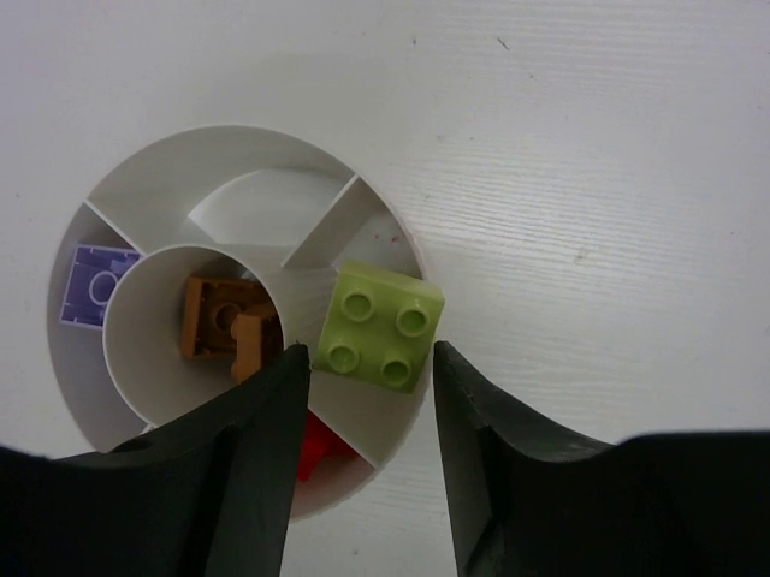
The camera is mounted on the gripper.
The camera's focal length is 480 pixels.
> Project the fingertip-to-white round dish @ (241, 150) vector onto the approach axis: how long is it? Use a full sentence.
Depth-wise, along the approach, the white round dish @ (241, 150) lies in front of the fingers by 8.4 centimeters.
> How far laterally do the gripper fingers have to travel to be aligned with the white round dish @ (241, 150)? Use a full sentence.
I need to move sideways to line up with the white round dish @ (241, 150), and the move is 5.3 centimeters left.
